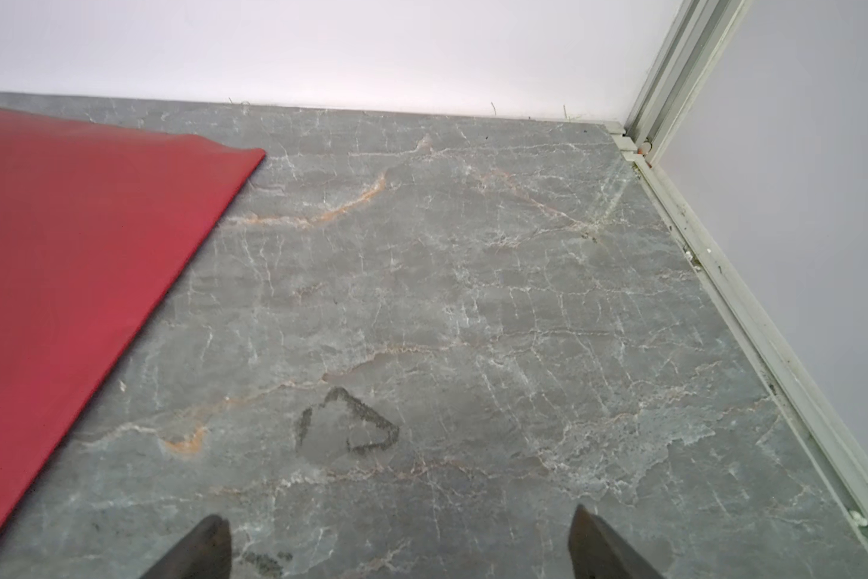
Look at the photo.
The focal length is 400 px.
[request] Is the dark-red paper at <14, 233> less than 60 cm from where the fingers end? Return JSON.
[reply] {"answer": true}
